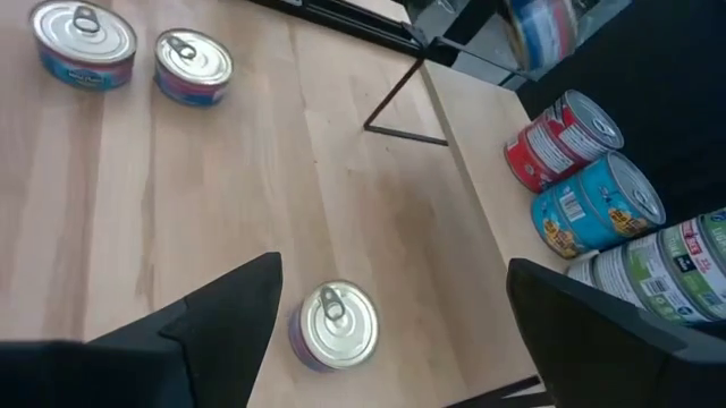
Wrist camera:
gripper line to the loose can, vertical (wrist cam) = 0.173 meters down
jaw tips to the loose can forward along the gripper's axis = 0.192 meters
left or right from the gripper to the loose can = Left
